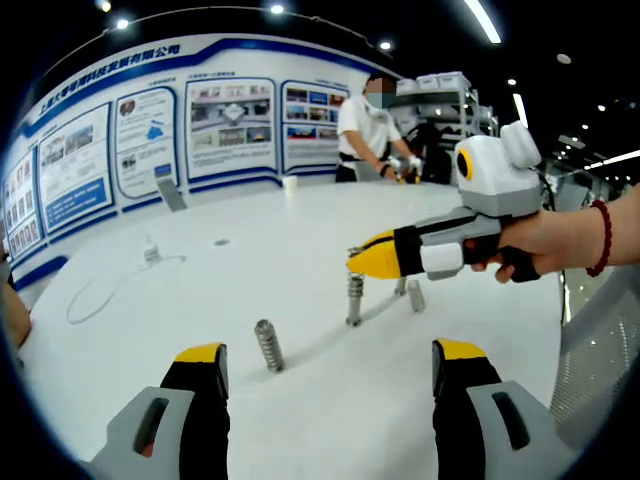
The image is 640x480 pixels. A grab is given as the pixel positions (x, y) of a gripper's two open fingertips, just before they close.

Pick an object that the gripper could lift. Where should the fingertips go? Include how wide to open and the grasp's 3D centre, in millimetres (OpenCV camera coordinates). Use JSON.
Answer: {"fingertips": [[256, 341], [286, 358]], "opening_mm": 33, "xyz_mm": [-46, 87, 158]}

